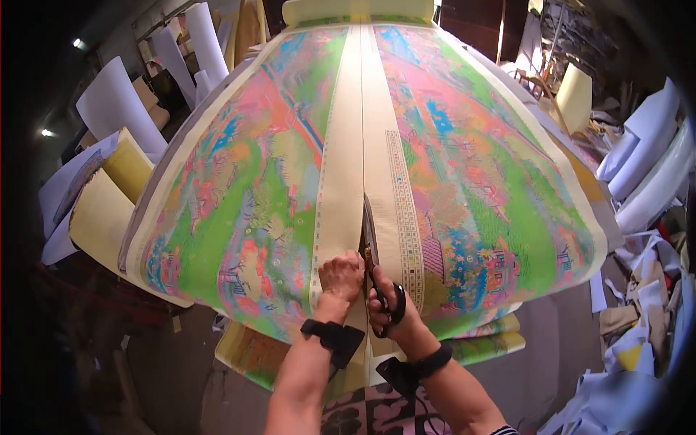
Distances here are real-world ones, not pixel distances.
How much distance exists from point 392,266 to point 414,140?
1.172ft

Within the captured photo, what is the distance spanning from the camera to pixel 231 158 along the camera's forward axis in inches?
22.60

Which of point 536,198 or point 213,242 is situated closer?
point 213,242

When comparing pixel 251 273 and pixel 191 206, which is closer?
pixel 251 273

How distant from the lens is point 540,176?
20.20 inches

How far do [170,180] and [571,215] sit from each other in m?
1.272

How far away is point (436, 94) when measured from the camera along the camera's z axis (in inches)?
28.65

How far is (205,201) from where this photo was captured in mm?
493

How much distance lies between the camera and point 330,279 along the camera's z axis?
0.329 meters

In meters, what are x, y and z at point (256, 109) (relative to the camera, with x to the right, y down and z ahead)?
(-0.418, -0.436, 0.710)

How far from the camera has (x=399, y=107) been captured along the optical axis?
2.149 feet

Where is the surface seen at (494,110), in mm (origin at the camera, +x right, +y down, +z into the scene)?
(516, -447, 698)

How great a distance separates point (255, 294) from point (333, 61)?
1050 millimetres

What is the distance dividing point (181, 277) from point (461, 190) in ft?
2.237

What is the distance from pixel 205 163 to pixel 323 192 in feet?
1.503

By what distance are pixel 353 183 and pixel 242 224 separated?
0.268 m

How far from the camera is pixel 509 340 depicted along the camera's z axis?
784mm

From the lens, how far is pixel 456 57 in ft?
3.365

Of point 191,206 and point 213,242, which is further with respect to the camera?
point 191,206

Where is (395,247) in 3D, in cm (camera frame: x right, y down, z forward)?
(5.4, 4.3, 39.2)

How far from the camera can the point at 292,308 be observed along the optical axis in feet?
1.226

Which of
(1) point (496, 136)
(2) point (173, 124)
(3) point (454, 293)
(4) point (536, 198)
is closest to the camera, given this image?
(3) point (454, 293)

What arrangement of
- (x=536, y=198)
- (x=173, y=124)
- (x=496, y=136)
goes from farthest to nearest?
(x=173, y=124) > (x=496, y=136) > (x=536, y=198)
